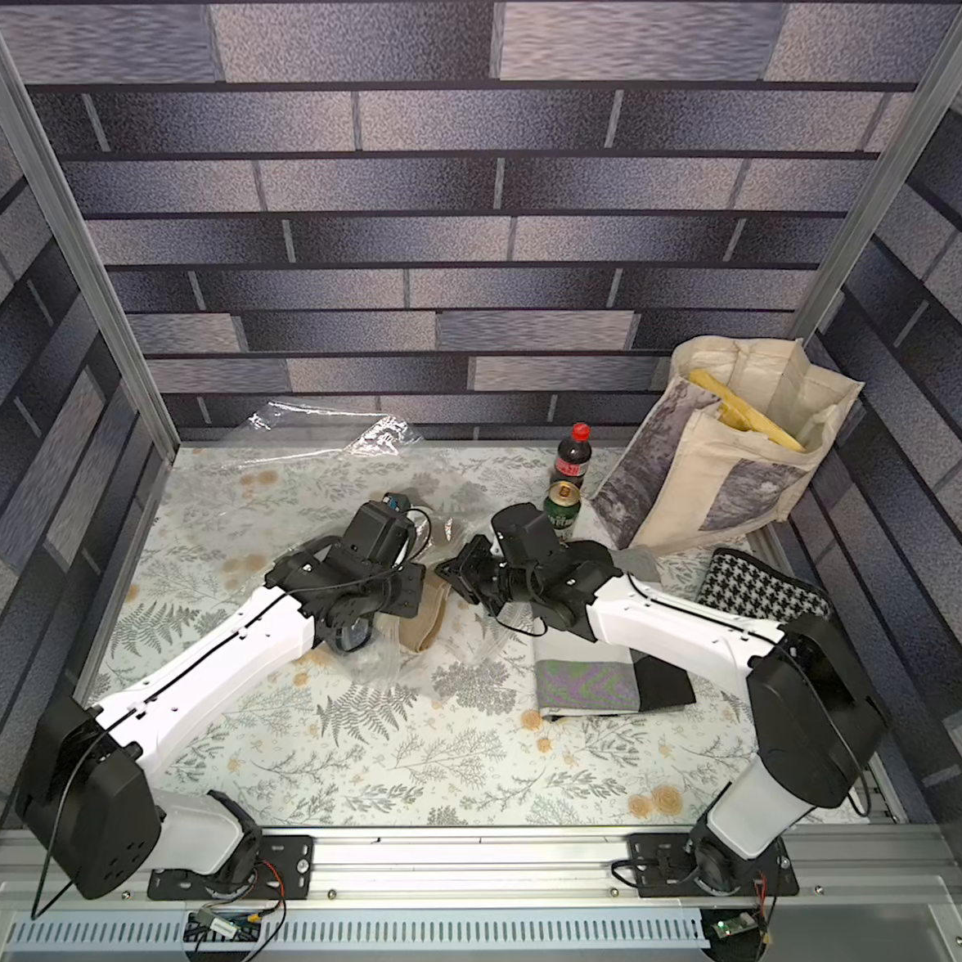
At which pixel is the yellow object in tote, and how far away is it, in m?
(730, 409), 0.933 m
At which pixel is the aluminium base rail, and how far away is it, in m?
(884, 909), 0.763 m
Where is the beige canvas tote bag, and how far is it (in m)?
(743, 423), 0.920 m
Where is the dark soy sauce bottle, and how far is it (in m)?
(573, 460), 1.077 m
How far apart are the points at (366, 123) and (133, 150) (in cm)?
32.9
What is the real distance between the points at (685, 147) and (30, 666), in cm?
118.8
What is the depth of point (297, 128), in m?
0.82
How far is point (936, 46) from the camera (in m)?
0.75
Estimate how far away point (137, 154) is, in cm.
83.8
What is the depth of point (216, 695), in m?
0.48
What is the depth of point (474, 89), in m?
0.79
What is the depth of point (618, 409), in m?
1.22
